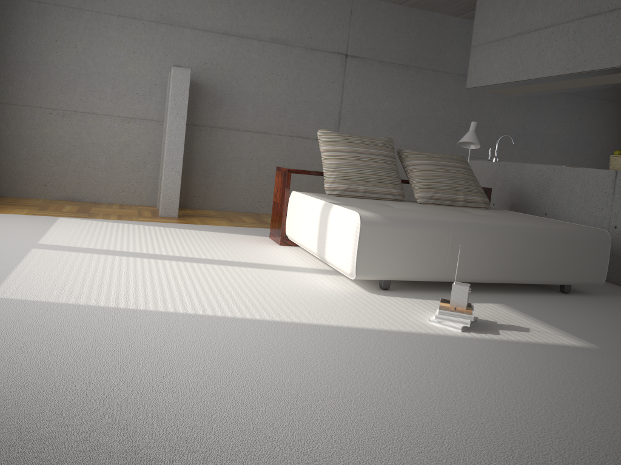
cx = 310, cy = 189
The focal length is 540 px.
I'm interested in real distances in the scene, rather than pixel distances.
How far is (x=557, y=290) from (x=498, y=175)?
2381 millimetres

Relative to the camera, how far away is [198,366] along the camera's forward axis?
2072mm

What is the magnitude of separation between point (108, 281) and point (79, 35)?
14.3ft

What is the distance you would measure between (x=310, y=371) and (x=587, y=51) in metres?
4.65

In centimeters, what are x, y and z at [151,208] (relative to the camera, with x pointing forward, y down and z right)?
(663, 23, -196)

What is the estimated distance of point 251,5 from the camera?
704 cm

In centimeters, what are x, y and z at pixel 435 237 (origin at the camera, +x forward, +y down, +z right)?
(362, 32, 84)

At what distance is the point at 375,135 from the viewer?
777 centimetres

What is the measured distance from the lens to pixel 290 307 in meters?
2.99

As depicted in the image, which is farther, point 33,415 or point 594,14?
point 594,14

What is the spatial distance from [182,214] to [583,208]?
4357 millimetres

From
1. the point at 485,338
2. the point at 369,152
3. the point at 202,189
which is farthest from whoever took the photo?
the point at 202,189

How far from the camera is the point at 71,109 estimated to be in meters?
6.47

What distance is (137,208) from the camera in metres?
6.49

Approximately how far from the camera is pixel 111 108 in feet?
21.7

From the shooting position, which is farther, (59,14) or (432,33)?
(432,33)

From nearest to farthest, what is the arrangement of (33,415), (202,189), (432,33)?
(33,415) < (202,189) < (432,33)

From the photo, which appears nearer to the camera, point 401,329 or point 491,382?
point 491,382

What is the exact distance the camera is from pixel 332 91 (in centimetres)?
750

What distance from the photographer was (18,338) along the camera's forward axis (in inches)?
84.9

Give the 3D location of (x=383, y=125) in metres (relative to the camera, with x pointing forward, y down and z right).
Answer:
(7.80, -0.93, 1.06)

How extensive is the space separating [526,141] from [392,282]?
572 cm

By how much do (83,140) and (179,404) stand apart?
549 centimetres
